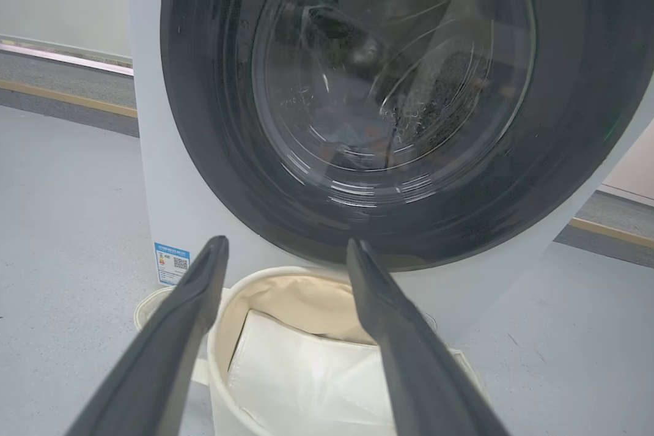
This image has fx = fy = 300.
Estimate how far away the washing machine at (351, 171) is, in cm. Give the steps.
True span ≈ 62.0 cm
Opposite edges: (144, 171), (609, 171)
Span in pixels = 609 - 144 = 465 px
Depth = focal length × true span / span in pixels = 300 × 62.0 / 465 = 40.0 cm
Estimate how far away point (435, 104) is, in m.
0.373
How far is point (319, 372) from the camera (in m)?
0.502
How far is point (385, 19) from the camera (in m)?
0.329
